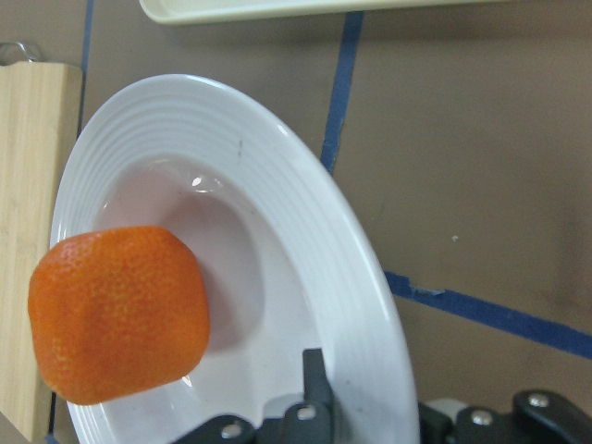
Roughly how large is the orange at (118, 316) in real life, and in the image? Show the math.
Real span ≈ 6.6 cm
Endpoints: (101, 231), (134, 392)
Apparent span = √((134 - 101)² + (392 - 231)²) = 164 px
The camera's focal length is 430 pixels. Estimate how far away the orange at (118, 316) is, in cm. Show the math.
Depth = focal length · real span / apparent span = 430 · 6.6 / 164 = 17.3 cm
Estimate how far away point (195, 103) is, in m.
0.15
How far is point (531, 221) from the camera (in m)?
0.17
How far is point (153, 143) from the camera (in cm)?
17.1
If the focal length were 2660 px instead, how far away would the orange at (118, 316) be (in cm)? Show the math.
Depth = focal length · real span / apparent span = 2660 · 6.6 / 164 = 107.0 cm
